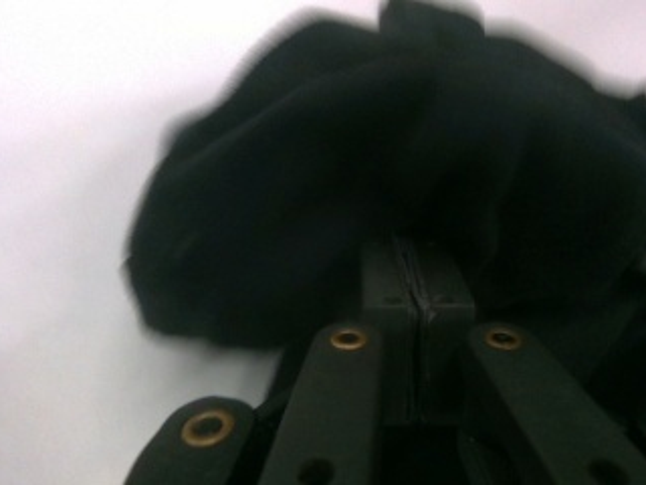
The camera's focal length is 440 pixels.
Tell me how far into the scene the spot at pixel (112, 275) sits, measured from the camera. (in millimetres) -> 152 millimetres
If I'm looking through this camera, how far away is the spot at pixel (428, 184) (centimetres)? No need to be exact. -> 10 centimetres
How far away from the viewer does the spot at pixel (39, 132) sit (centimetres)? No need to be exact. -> 16 centimetres
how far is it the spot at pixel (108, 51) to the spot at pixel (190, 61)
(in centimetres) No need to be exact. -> 3 centimetres
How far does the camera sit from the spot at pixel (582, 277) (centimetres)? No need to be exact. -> 11 centimetres
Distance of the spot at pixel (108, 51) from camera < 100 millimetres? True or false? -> false
